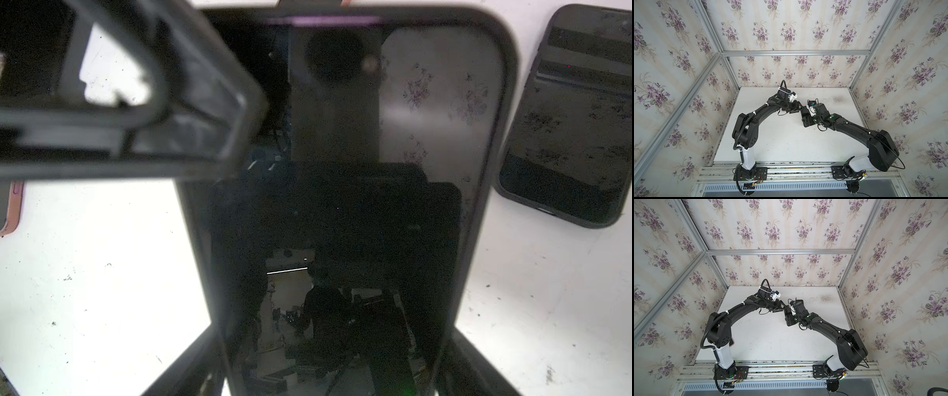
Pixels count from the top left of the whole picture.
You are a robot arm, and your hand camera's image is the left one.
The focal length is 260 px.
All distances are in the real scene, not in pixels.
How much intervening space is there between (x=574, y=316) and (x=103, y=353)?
390mm

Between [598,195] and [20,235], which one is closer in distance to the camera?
[598,195]

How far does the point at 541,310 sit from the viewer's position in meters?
0.172

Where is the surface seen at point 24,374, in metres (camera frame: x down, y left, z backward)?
(0.168, 0.300, -0.295)

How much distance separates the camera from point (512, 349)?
0.568 feet

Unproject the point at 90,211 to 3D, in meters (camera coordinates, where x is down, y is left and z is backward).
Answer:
(0.013, 0.254, -0.310)

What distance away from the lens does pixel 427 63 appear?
5.5 centimetres

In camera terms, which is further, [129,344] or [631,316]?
[129,344]

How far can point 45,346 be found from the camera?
11.55 inches

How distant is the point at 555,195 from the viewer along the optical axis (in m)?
0.173

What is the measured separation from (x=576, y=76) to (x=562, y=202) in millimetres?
91

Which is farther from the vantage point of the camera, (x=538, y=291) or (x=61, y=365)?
(x=61, y=365)

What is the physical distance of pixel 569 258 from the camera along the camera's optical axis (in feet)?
0.561

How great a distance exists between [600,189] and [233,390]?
0.238m

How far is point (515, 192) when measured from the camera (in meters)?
0.182

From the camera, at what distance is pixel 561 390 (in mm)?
162

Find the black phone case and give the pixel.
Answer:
(502, 85)

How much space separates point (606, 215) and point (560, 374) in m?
0.099
